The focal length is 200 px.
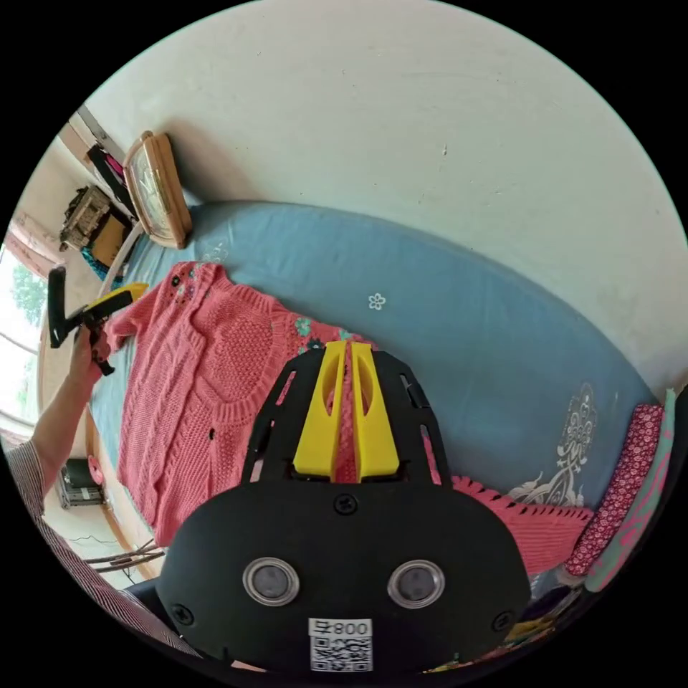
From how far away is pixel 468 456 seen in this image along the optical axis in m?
0.177

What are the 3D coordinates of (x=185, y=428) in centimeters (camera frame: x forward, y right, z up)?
(24.3, -25.6, -12.7)

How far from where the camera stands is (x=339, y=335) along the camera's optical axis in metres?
0.211

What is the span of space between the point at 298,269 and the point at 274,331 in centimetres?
9.7

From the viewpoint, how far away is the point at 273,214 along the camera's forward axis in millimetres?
308

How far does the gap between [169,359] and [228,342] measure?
0.521 feet

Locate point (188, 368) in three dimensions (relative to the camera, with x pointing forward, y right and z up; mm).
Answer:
(264, -256, -32)

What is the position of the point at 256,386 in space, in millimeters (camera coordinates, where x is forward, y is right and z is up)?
(236, -114, -48)

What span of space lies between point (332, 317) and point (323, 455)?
0.632 feet

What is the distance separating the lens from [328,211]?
0.281 meters

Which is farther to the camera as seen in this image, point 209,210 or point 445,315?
point 209,210

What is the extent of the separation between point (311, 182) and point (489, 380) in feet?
1.257

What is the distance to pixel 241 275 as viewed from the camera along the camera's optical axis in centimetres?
29.1

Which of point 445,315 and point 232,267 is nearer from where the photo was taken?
point 445,315

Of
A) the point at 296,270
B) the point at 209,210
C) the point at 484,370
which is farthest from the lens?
the point at 209,210

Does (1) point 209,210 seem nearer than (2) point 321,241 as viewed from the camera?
No

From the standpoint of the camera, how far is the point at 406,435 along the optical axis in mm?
68

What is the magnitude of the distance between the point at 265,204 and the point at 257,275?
18.2 centimetres

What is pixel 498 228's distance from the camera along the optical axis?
0.184 metres

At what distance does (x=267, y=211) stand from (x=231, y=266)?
129mm

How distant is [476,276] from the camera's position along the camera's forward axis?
212 mm

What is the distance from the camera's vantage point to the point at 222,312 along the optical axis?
264 mm

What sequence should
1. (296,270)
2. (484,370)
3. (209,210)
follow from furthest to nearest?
(209,210), (296,270), (484,370)
